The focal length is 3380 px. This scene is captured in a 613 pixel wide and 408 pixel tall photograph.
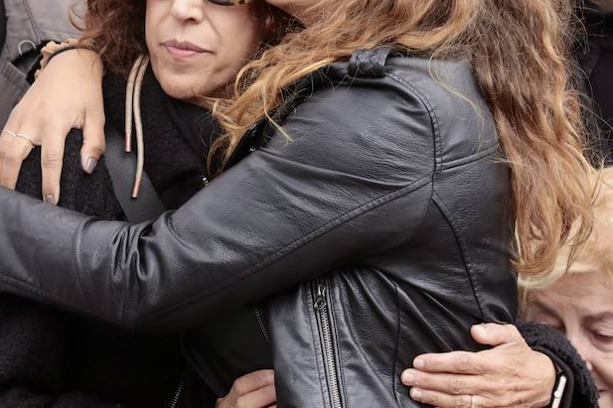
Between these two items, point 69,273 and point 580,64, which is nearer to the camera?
point 69,273

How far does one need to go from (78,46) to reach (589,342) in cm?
133

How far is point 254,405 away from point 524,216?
48cm

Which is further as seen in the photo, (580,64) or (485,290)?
(580,64)

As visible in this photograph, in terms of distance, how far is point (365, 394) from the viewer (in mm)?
4522

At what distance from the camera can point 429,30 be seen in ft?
15.8

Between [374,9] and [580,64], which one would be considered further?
[580,64]

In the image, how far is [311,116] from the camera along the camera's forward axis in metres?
4.59

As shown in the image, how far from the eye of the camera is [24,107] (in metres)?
5.05

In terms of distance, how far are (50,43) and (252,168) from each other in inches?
53.3

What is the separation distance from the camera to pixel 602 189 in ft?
20.4

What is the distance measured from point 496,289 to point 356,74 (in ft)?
1.34

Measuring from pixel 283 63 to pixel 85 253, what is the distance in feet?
1.44

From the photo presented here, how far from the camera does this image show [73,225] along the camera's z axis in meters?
4.56

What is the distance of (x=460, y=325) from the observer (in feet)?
15.6

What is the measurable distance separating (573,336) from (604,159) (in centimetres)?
60

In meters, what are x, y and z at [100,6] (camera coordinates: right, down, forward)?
(-0.33, -0.31, 5.35)

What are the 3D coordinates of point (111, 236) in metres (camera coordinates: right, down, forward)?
(-0.26, 0.04, 4.55)

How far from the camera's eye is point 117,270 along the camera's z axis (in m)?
4.47

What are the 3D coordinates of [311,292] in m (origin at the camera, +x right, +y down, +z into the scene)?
(0.01, 0.12, 4.60)

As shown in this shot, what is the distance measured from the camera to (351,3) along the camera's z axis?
486 centimetres
